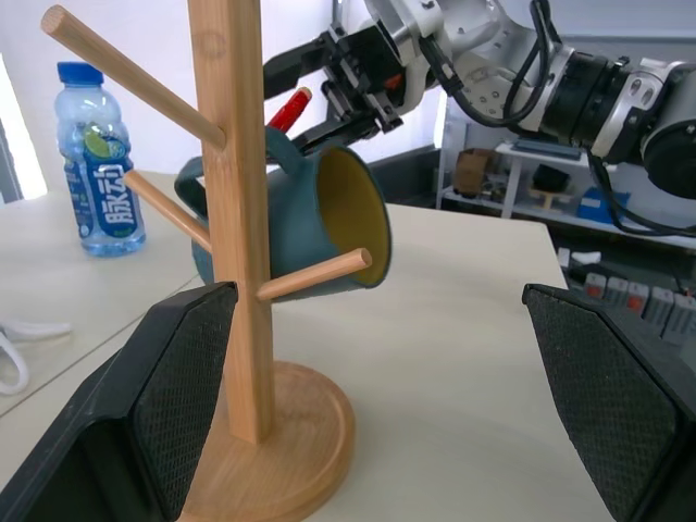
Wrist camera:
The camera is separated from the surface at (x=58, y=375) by 32 cm.
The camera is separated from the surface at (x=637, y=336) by 7 cm.
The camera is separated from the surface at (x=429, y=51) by 23 cm.
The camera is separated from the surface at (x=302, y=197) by 21 cm.
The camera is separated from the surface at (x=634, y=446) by 6 cm.
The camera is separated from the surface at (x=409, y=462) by 26 cm.
